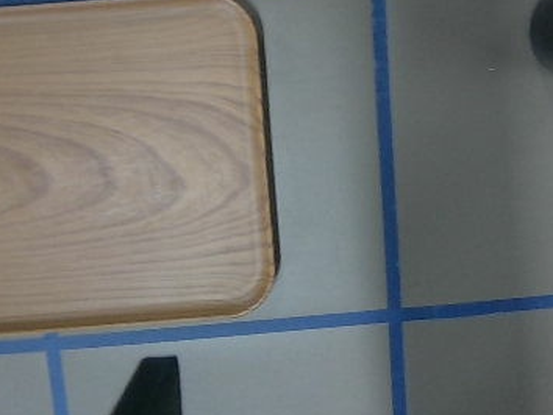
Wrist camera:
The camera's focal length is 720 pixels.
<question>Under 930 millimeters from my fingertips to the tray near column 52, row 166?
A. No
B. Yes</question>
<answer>B</answer>
